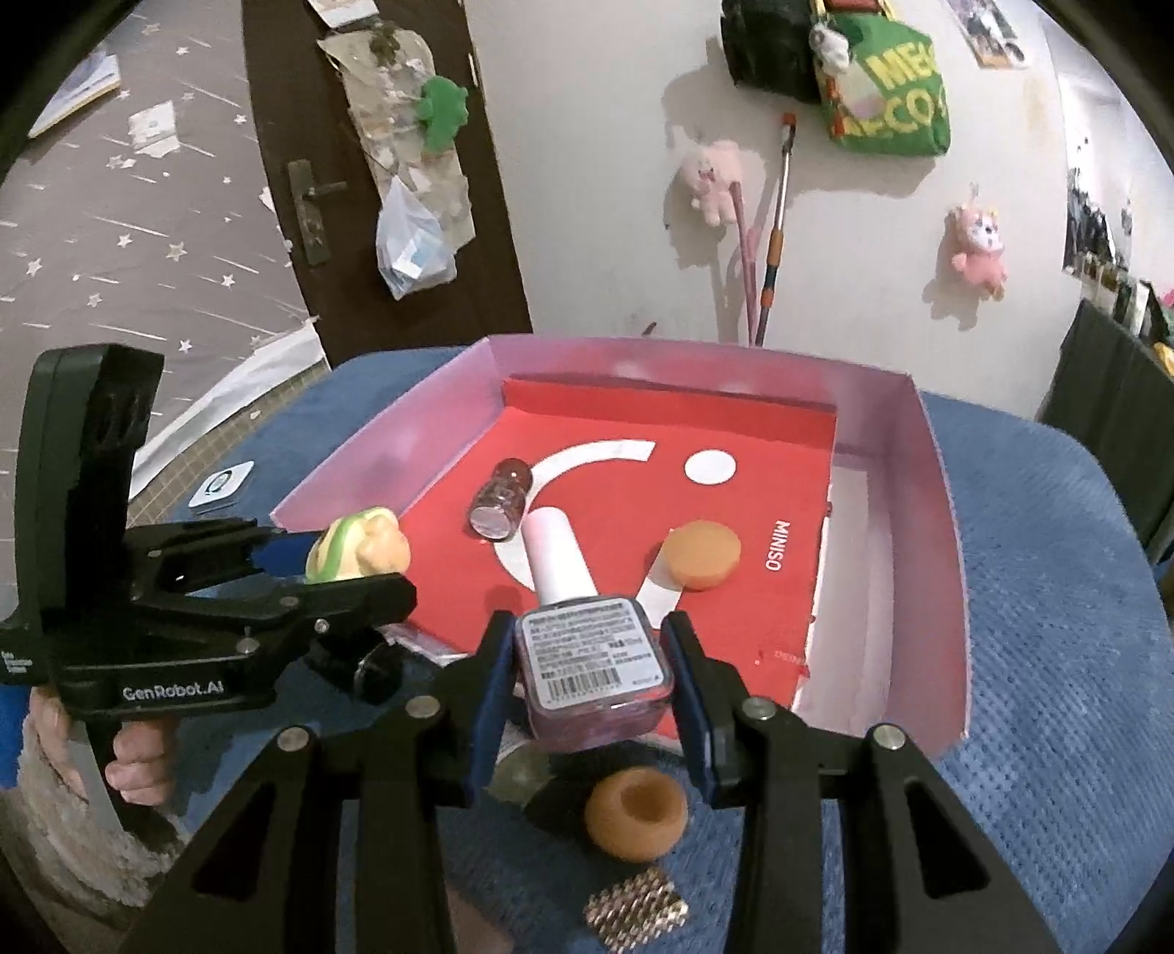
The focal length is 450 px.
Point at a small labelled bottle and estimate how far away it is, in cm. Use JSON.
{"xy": [499, 505], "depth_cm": 24.5}
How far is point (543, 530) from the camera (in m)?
0.144
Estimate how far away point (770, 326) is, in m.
1.161
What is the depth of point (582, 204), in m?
1.148
